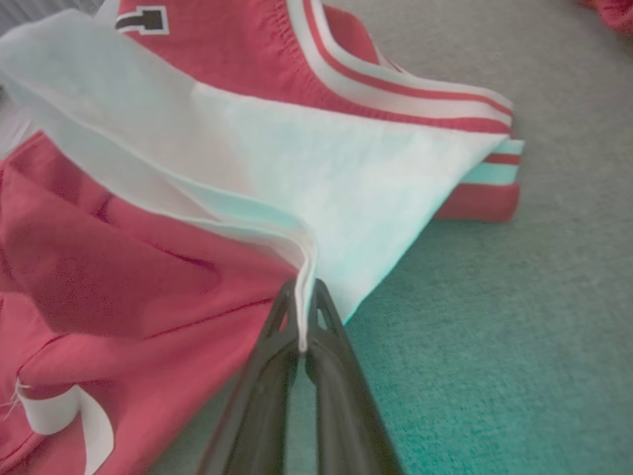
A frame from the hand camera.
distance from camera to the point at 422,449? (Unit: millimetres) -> 99 mm
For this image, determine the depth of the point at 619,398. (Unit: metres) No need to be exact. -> 0.09 m
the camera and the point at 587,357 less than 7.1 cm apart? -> no
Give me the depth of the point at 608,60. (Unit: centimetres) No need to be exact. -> 15 cm
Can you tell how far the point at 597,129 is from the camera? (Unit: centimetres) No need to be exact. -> 13 cm
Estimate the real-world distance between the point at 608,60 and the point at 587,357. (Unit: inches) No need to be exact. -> 5 in
